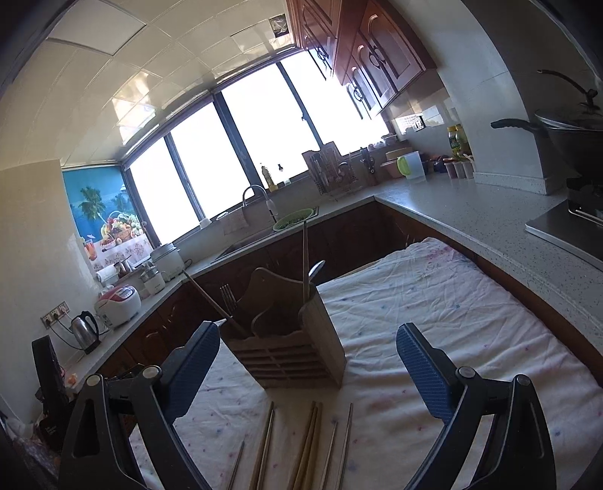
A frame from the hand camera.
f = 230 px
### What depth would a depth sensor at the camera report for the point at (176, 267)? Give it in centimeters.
Around 178 centimeters.

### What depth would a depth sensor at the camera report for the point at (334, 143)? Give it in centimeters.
Around 163 centimeters.

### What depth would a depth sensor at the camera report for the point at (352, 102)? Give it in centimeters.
Around 154 centimeters.

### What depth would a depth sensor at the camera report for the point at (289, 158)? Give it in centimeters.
Around 187 centimeters.

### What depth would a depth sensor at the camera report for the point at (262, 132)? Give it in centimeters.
Around 182 centimeters.

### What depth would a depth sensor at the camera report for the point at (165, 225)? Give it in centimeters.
Around 214 centimeters.

